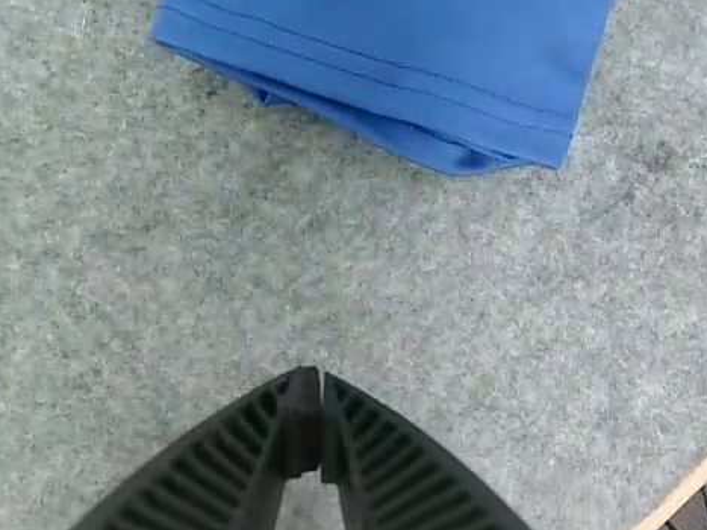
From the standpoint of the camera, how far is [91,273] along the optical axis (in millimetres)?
255

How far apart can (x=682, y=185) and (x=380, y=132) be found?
0.402 ft

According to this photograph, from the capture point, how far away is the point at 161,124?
0.842 feet

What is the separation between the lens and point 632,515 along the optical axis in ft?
0.878

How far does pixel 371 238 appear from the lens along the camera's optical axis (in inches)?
10.29

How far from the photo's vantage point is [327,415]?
0.394ft

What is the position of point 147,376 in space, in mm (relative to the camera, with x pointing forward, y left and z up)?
(256, 77, -42)

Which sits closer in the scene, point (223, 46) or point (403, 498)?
point (403, 498)

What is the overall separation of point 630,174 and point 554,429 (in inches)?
4.09

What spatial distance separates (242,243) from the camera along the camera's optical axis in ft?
0.848

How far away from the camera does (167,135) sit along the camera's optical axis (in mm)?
257

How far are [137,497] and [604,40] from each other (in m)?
0.245

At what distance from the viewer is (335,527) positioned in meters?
0.261

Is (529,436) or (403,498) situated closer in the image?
(403,498)

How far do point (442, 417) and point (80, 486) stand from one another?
0.137m

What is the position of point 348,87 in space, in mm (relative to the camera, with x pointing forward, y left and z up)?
(235, 2, 61)

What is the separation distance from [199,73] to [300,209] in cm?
6.3

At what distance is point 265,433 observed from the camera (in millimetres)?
116

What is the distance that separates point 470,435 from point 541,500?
1.51 inches

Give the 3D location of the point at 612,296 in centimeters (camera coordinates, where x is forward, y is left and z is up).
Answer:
(26.7, -10.2, -1.2)

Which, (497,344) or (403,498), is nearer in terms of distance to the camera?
(403,498)
